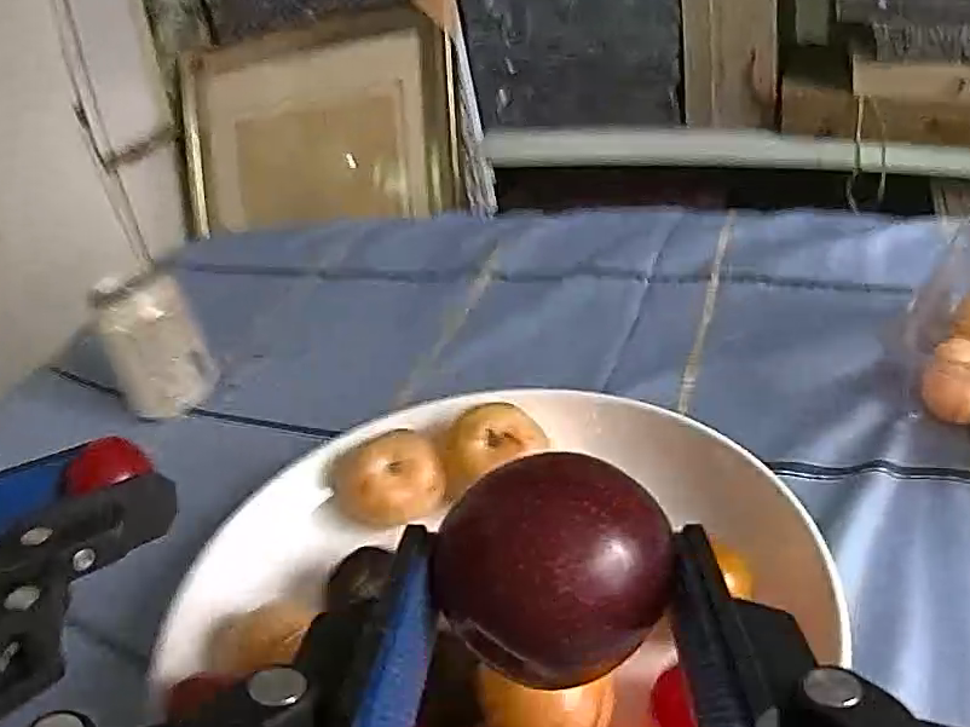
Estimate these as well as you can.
Query: Check whether the width of the dark fruit seen at x=552, y=563 is under 2 inches.
Result: yes
Query: Find the depth of the tomato seen at x=109, y=460. I need it in inches. Reply in plain English.
Result: It's roughly 7.0 inches from the lens.
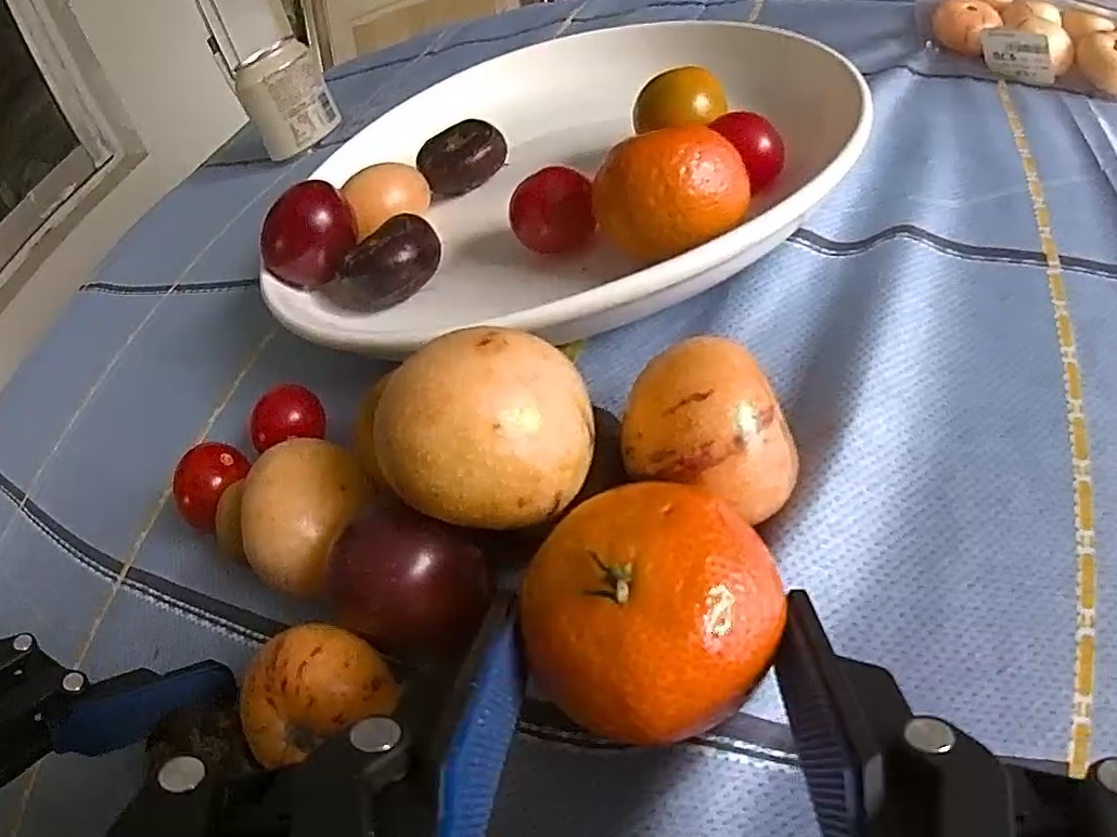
Query: Check whether the width of the pale round fruit seen at x=487, y=412 is under 3 inches.
Result: yes
Query: Find the depth of the mandarin seen at x=650, y=599. I need it in inches. Reply in plain English.
Result: It's roughly 3.9 inches from the lens.
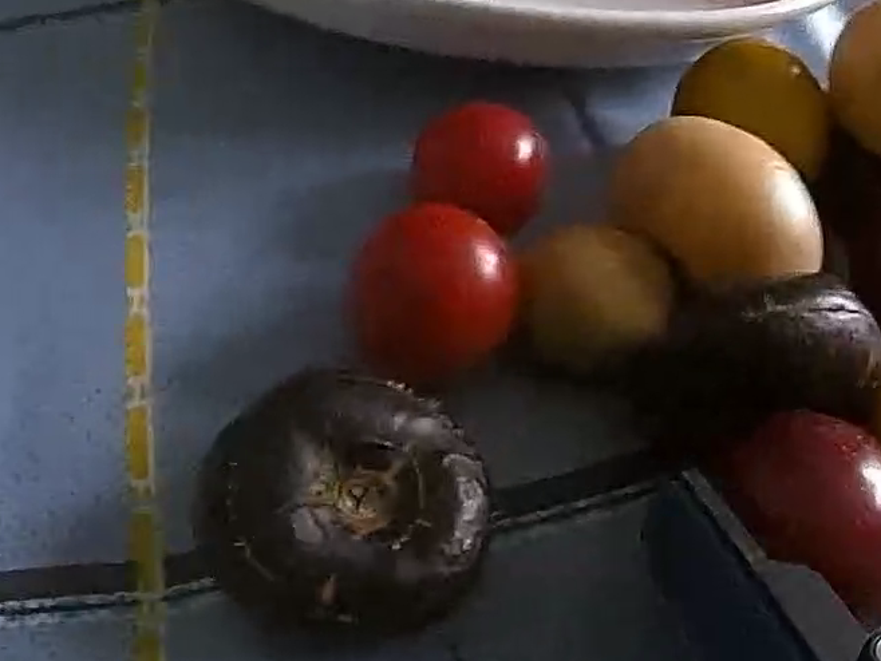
Query: Find the depth of the dark fruit seen at x=343, y=495. I need it in inches. Reply in plain English.
Result: It's roughly 4.2 inches from the lens.
